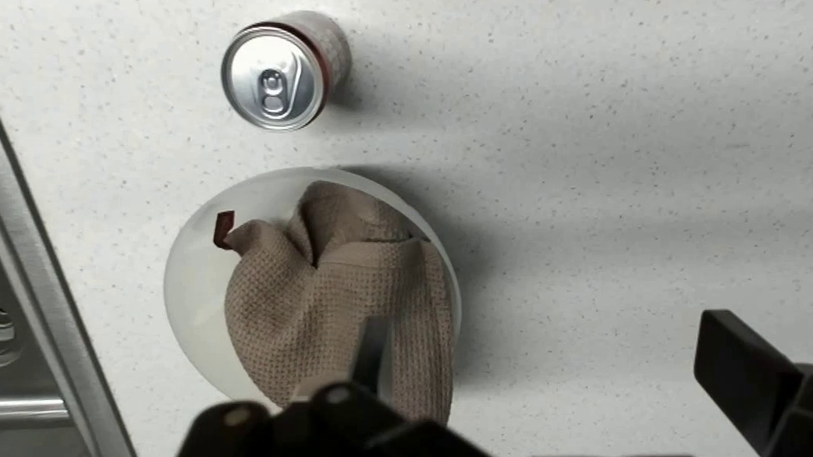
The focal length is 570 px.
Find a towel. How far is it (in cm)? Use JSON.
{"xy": [339, 294], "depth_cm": 38.1}
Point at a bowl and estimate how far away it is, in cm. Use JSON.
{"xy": [197, 281], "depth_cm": 40.5}
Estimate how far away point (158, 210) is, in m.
0.444
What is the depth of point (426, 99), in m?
0.407
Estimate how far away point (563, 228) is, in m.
0.453
